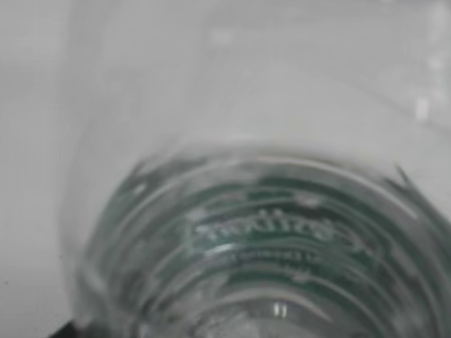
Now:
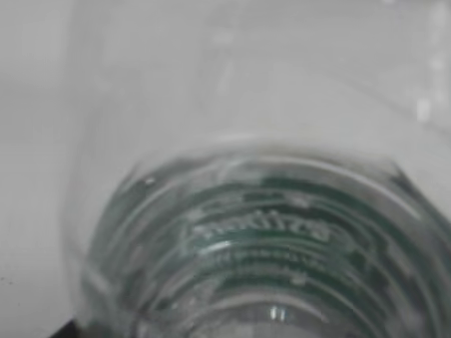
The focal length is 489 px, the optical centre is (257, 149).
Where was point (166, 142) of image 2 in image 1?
[164, 140]
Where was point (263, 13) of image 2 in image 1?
[262, 13]
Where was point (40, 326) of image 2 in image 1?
[37, 325]
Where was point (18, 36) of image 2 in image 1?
[14, 34]
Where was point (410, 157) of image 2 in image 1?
[410, 156]
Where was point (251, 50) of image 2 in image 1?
[250, 49]
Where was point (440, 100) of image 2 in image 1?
[439, 100]
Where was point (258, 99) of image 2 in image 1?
[257, 98]
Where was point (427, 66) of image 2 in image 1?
[426, 66]
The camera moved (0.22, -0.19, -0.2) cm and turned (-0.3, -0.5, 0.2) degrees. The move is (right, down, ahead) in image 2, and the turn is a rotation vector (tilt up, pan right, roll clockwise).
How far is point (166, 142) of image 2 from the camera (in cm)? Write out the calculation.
Match in image 1: (164, 140)
Lens distortion: small
With the camera's turn undone = (164, 140) rotated by (0.3, 0.5, -0.2) degrees = (168, 138)
Parallax in y = 138 - 142 = -4 px, too small to triangulate
Estimated depth ≈ 27.0 cm
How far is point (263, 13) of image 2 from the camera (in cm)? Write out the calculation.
Match in image 1: (262, 13)
Lens distortion: small
With the camera's turn undone = (262, 13) rotated by (0.3, 0.5, -0.2) degrees = (266, 10)
Parallax in x = 266 - 263 = 3 px, too small to triangulate
Estimated depth ≈ 42.3 cm
